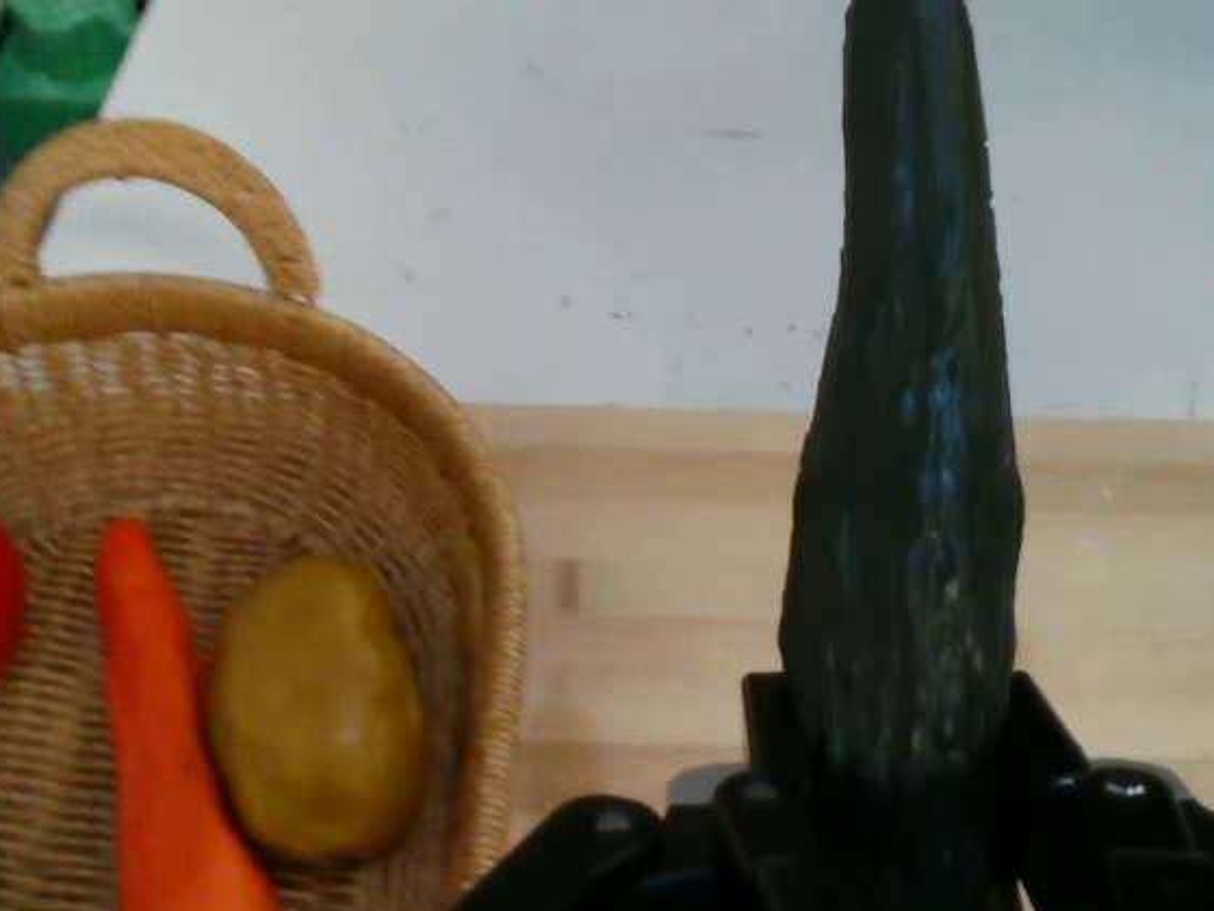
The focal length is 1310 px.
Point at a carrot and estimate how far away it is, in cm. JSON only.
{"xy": [163, 801], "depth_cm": 36.6}
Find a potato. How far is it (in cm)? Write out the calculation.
Location: (317, 706)
Edges: (278, 568), (351, 858)
Size in pixels = sqrt((351 - 278)^2 + (858 - 568)^2) = 299 px
Actual size ≈ 8.8 cm
Depth = focal length * actual size / size in pixels = 1310 * 8.8 / 299 = 38.6 cm
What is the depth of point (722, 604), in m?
0.464
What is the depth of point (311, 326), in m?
0.426
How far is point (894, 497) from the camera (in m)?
0.158
